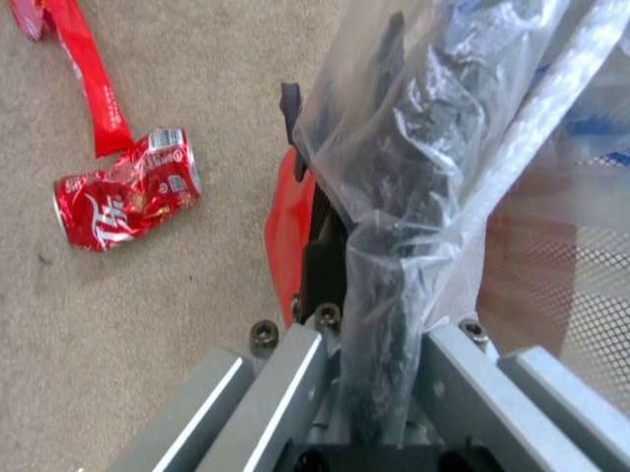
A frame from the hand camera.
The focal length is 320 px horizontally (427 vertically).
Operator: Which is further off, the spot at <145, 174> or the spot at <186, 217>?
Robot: The spot at <186, 217>.
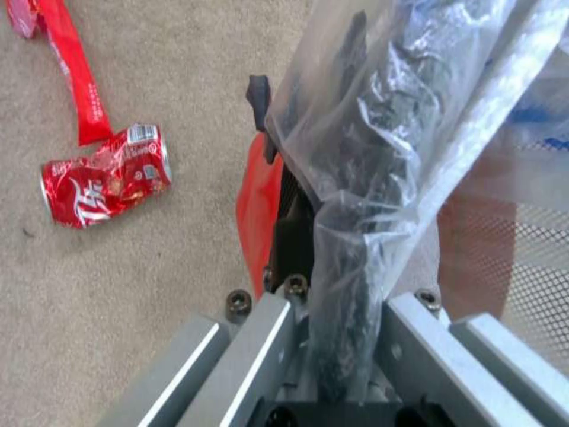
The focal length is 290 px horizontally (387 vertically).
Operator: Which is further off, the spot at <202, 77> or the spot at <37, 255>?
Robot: The spot at <202, 77>.
